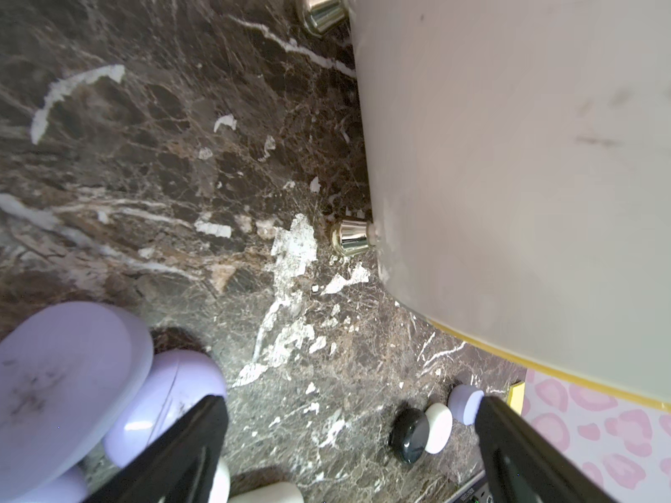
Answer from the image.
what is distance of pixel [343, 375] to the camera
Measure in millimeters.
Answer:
That's 226 millimeters.
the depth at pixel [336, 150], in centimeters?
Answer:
Its depth is about 19.4 centimeters.
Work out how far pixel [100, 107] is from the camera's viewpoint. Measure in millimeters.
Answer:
Close to 119 millimeters.
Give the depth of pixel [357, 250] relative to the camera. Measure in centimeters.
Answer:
Around 20.2 centimeters.
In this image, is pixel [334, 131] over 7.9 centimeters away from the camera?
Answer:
yep
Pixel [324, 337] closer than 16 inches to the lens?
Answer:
yep
